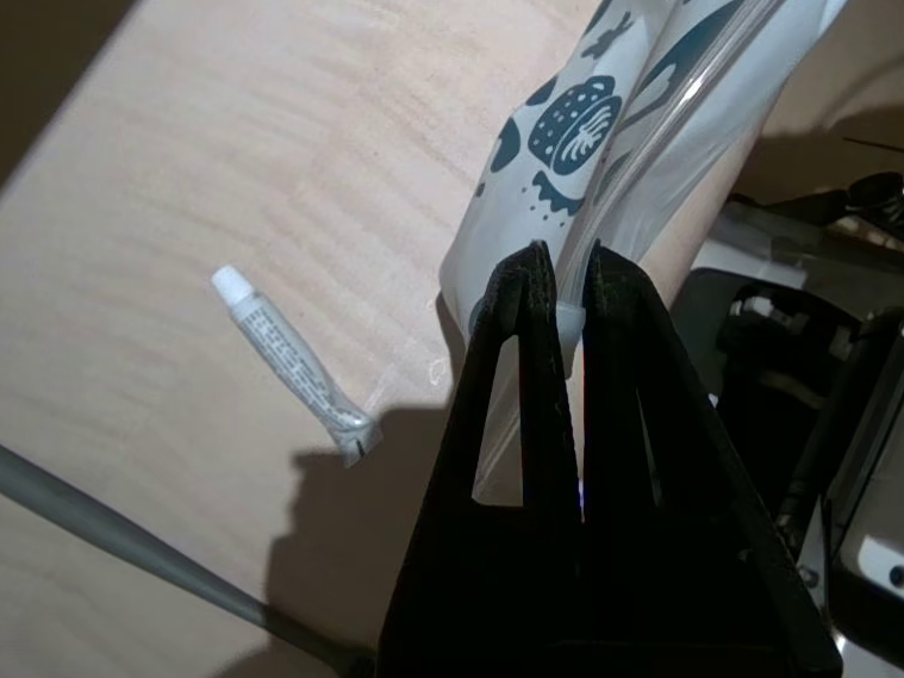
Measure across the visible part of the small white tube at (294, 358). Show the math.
Physical span ≈ 7.3 cm
Edges: (222, 268), (368, 451)
Span in the image = √((368 − 222)² + (451 − 268)²) = 234 px
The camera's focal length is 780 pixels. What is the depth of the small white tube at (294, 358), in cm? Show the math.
Distance = focal length × physical span ÷ span in the image = 780 × 7.3 ÷ 234 = 24.3 cm
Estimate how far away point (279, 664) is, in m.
0.234
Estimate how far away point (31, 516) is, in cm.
23.3
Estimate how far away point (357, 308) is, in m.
0.251
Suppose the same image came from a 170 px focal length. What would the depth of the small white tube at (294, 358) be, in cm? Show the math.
Distance = focal length × physical span ÷ span in the image = 170 × 7.3 ÷ 234 = 5.3 cm
